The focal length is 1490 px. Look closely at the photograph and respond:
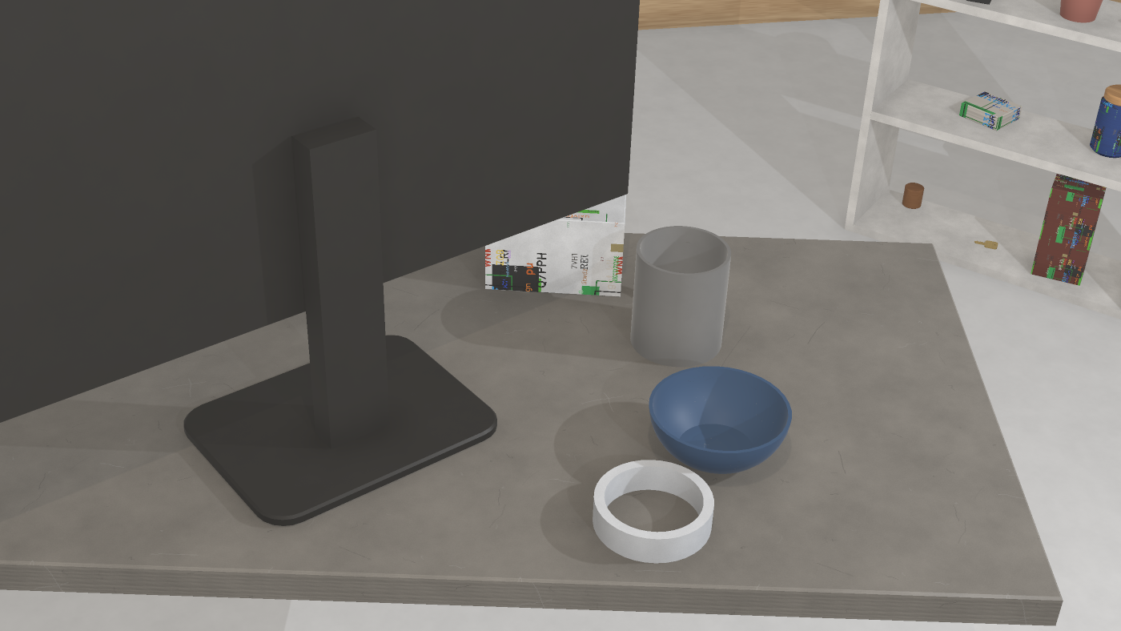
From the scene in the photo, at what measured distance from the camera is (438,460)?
1204 millimetres

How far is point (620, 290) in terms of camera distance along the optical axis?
141.3cm

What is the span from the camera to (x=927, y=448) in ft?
4.066

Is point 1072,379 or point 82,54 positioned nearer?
point 82,54

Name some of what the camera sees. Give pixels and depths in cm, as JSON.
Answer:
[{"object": "monitor", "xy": [287, 203], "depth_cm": 109.4}, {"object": "bowl", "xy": [719, 418], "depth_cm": 125.2}]

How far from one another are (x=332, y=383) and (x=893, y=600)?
0.457m

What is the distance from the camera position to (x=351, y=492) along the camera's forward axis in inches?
45.66

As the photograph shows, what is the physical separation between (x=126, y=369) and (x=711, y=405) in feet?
1.561

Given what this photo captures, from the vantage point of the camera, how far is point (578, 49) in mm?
1203

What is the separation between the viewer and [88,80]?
95.1cm

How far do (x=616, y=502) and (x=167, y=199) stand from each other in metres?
0.413

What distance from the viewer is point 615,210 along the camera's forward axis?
1.391m

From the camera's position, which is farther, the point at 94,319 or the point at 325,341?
the point at 325,341

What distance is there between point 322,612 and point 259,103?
43.07 inches

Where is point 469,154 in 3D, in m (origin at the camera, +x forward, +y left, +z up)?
(1.182, 0.072, 0.128)

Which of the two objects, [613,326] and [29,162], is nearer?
[29,162]

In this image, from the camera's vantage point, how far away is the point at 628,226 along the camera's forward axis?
284.7 centimetres

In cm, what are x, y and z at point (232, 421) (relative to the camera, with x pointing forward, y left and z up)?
(122.7, 26.9, -8.7)
